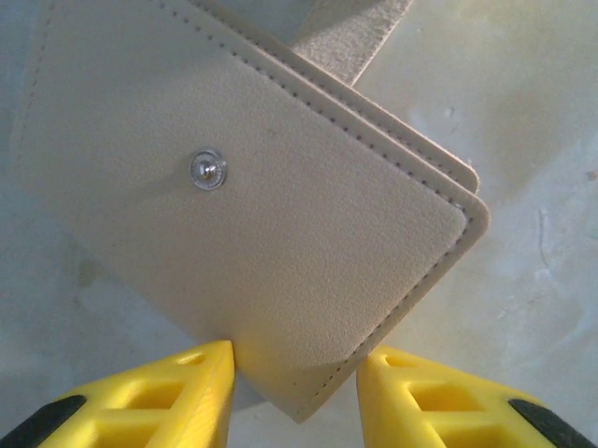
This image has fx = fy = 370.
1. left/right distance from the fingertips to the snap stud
Left by 2.0 centimetres.
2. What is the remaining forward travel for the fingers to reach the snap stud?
1.1 centimetres.
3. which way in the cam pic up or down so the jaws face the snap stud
Up.
